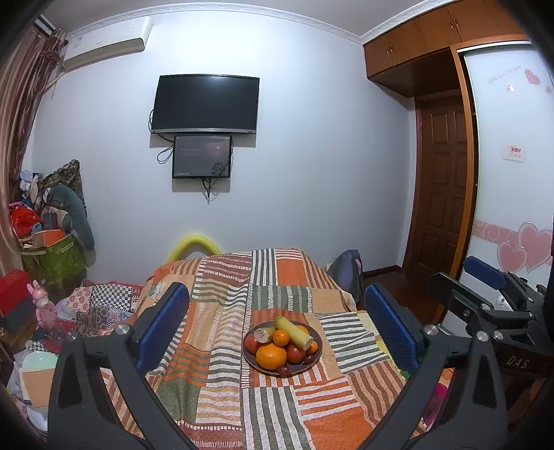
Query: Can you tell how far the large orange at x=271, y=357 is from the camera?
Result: Depth: 402 mm.
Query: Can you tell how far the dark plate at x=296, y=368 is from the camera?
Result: Depth: 407 mm.
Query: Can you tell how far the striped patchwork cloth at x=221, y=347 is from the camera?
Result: Depth: 459 mm.
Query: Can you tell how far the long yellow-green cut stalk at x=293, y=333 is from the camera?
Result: Depth: 447 mm.
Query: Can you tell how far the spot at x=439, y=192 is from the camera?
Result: Depth: 1730 mm.
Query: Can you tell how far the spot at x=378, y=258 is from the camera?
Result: Depth: 2161 mm.
